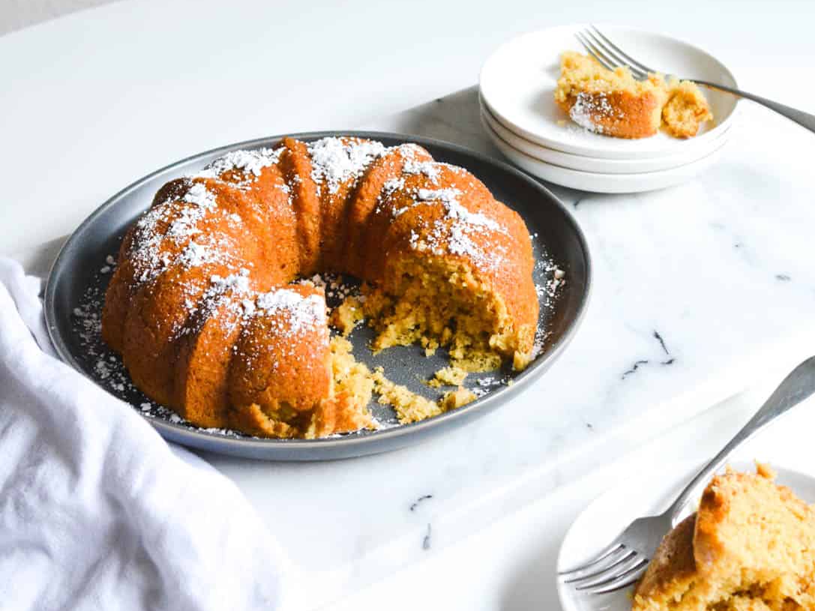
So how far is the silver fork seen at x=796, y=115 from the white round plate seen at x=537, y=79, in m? 0.179
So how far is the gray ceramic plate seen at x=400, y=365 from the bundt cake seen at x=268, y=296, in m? 0.084
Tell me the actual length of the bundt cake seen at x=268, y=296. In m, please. 0.234
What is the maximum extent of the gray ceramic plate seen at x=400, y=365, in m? 0.295
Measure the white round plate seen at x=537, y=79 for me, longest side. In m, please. 0.167
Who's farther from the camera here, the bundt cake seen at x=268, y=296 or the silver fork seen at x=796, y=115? silver fork
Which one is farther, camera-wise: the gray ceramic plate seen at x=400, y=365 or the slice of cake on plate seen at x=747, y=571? gray ceramic plate
